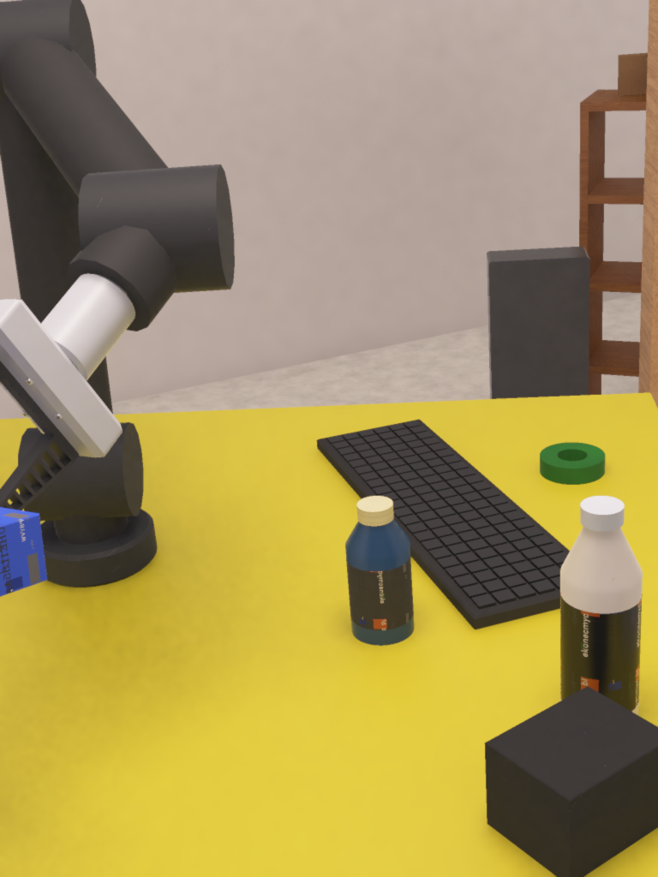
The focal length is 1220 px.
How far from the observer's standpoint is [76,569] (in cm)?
114.8

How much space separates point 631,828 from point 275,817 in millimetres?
238

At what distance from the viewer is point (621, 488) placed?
4.164 ft

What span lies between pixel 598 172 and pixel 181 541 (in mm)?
1814

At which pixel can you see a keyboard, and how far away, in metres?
(454,522), 1.190 metres

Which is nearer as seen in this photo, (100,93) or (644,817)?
(644,817)

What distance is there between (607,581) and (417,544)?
1.085 ft

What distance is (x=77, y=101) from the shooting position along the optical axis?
37.73 inches

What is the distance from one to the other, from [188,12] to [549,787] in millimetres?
3308

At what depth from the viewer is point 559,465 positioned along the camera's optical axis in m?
1.29

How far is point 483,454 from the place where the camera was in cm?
137.5

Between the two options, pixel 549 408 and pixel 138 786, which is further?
pixel 549 408

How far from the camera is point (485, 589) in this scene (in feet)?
3.52

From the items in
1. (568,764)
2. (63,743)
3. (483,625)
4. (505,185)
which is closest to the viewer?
(568,764)

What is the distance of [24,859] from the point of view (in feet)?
2.69

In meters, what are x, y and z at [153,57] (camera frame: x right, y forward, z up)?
(-0.525, 3.655, 1.141)

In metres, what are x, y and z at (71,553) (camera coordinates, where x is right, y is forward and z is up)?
(-0.242, 1.149, -0.109)

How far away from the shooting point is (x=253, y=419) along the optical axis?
1.52m
